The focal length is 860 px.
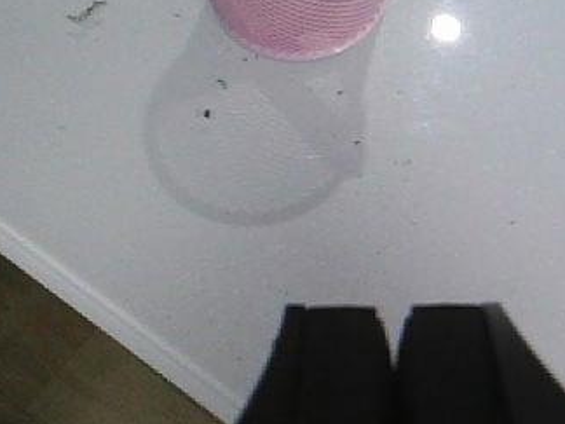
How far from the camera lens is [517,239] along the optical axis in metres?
0.344

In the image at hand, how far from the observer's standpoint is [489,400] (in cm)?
9.6

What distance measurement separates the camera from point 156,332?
34.2cm

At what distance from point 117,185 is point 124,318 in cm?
5.5

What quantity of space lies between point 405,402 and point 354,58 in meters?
0.292

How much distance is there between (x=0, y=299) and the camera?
1089 millimetres

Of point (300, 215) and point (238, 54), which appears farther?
point (238, 54)

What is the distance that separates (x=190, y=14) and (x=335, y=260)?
133 millimetres

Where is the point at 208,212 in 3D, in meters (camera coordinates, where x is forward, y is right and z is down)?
(0.357, -0.030, 0.000)

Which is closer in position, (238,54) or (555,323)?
(555,323)

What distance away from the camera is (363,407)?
0.096 metres

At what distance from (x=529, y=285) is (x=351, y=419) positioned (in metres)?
0.260

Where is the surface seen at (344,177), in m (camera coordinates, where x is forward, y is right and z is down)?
(0.358, 0.026, -0.014)

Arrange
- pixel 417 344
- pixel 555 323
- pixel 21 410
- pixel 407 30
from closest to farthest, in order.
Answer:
1. pixel 417 344
2. pixel 555 323
3. pixel 407 30
4. pixel 21 410

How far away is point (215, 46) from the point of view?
0.383 meters

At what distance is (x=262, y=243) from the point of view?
1.151 feet

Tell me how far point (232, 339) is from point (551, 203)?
0.140 m

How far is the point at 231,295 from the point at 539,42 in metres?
0.176

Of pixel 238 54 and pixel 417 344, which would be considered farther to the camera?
pixel 238 54

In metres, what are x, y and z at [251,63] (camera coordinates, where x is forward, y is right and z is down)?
(0.379, -0.014, -0.065)

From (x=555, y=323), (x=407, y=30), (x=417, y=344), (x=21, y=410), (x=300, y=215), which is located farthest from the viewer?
(x=21, y=410)

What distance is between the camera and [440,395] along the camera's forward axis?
0.321 feet

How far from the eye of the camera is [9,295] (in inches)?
42.77
